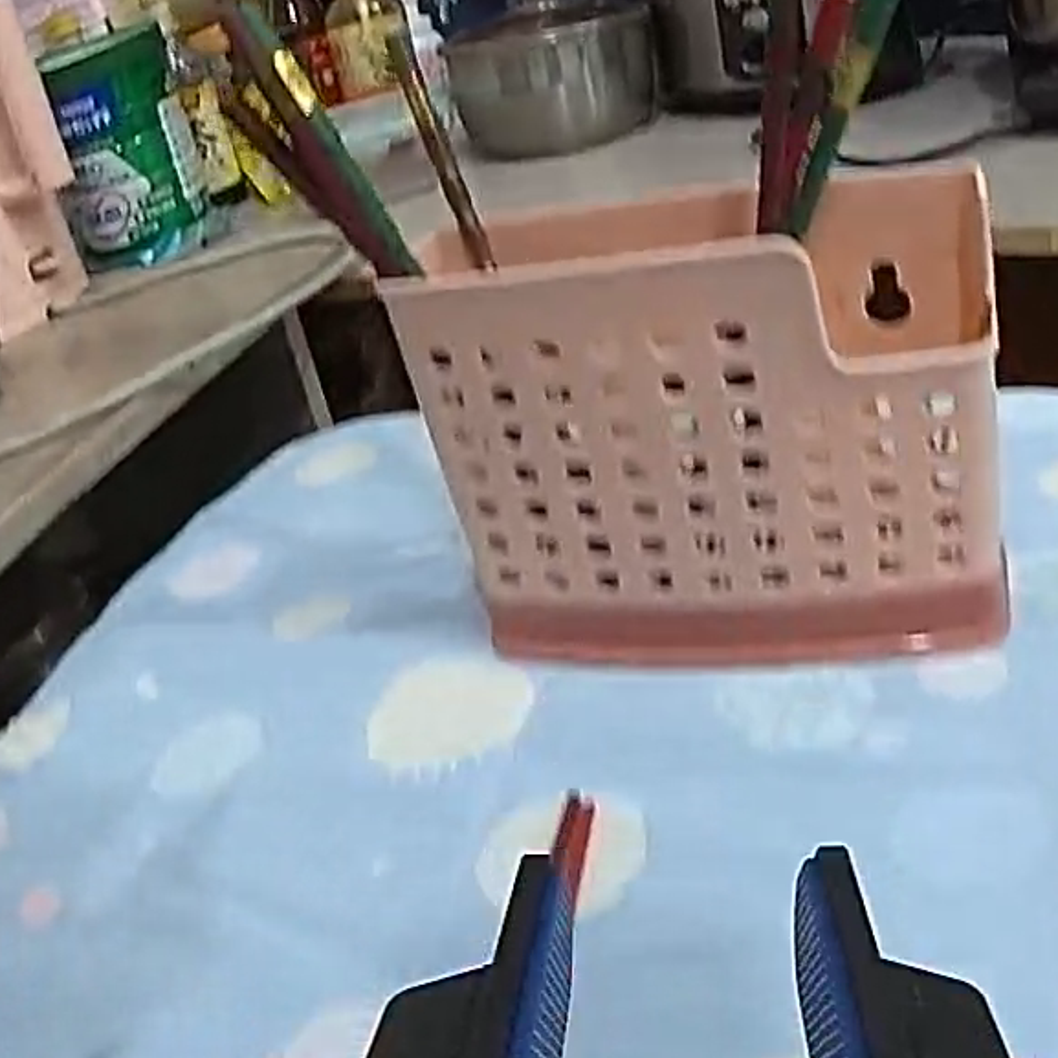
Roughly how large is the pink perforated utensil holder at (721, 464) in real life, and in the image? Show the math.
Actual size: about 17.9 cm
Edges: (439, 460), (996, 404)
Size in pixels = sqrt((996 - 439)^2 + (460 - 404)^2) = 560 px
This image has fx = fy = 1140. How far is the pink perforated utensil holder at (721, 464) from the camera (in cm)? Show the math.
Distance = focal length * actual size / size in pixels = 1140 * 17.9 / 560 = 36.4 cm
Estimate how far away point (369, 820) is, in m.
0.352
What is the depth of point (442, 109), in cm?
88.3
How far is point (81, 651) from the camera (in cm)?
47.3
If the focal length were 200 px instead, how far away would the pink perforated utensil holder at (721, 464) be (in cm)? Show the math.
Distance = focal length * actual size / size in pixels = 200 * 17.9 / 560 = 6.4 cm
